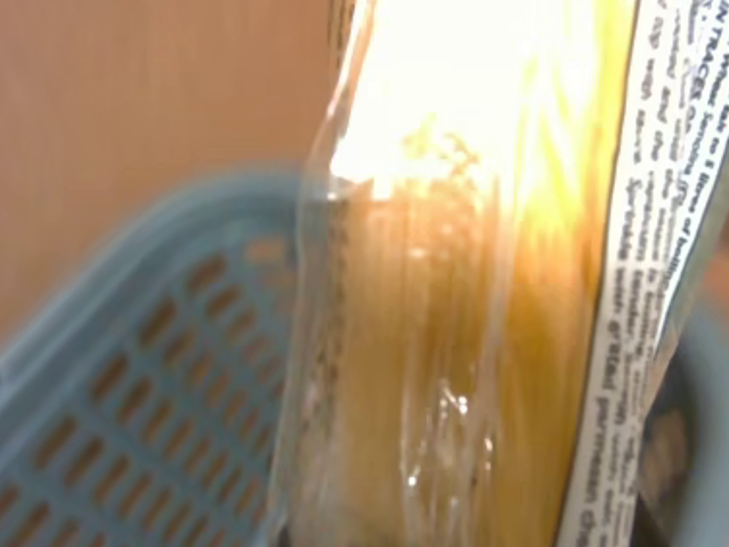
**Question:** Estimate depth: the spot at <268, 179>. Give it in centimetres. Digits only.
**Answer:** 30.9

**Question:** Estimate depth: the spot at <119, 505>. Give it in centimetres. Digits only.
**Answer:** 34.8

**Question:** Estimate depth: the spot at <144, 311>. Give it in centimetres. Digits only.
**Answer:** 31.1

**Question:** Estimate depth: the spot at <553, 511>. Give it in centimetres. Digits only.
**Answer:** 6.4

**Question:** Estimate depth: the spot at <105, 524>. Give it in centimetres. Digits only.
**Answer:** 34.4

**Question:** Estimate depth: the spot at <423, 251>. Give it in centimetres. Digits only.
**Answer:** 6.2

